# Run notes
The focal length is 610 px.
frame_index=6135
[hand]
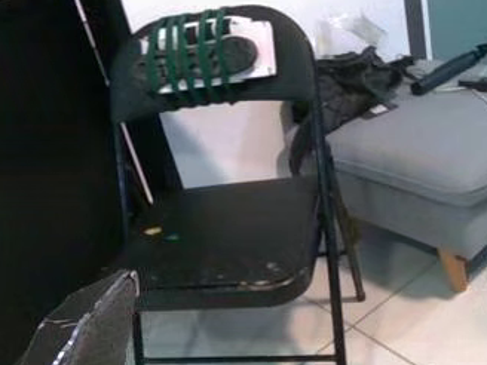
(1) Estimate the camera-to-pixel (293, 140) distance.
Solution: About 137.3 cm
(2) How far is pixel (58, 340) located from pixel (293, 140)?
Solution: About 129.9 cm
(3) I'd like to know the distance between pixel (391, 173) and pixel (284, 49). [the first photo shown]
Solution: About 33.9 cm
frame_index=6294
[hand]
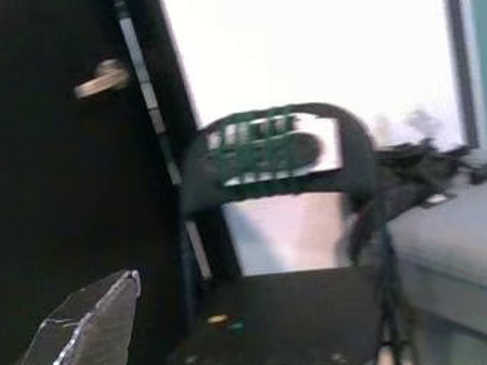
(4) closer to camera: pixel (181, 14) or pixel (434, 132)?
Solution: Pixel (181, 14)
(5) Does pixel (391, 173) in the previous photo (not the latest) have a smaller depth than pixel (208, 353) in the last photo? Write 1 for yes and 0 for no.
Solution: 0
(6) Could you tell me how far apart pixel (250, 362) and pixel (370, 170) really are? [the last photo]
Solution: About 39.1 cm
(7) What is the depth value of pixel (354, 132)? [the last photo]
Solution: About 107.3 cm
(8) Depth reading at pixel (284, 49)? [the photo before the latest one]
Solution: About 103.8 cm
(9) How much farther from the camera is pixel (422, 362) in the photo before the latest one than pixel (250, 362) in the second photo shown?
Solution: 17.9 cm
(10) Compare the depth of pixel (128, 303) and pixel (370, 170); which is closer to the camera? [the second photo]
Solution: Pixel (128, 303)
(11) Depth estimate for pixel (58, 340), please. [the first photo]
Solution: About 8.7 cm
